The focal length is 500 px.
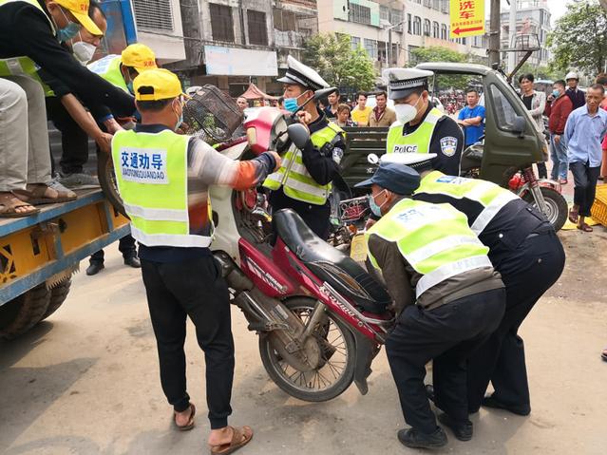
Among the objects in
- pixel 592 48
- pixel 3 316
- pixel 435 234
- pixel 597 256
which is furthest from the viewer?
pixel 592 48

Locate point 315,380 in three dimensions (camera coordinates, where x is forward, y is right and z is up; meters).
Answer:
(3.08, 0.08, -0.94)

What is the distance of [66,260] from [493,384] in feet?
8.19

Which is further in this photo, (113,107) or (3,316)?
(3,316)

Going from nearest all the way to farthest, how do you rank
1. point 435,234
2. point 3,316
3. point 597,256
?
point 435,234 < point 3,316 < point 597,256

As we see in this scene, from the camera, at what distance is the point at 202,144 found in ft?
7.22

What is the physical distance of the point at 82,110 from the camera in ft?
9.23

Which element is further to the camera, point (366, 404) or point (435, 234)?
point (366, 404)

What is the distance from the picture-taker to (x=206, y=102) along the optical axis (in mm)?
2543

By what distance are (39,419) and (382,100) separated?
6.76 metres

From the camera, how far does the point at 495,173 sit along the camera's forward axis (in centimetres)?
544

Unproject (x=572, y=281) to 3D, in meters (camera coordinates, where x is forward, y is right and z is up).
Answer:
(4.68, 2.51, -0.51)

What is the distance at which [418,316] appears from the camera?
2.26 meters

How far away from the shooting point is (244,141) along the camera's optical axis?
2.62m

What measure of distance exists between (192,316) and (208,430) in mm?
740

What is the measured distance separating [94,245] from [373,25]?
4803cm

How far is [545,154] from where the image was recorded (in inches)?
213

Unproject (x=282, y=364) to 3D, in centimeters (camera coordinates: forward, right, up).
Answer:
(305, -13, -83)

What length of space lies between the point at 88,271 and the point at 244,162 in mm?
3773

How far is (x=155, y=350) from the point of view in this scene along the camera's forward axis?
3.66 metres

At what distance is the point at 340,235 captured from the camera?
18.6 feet

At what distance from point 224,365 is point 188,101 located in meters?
1.34

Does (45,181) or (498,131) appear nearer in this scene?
(45,181)
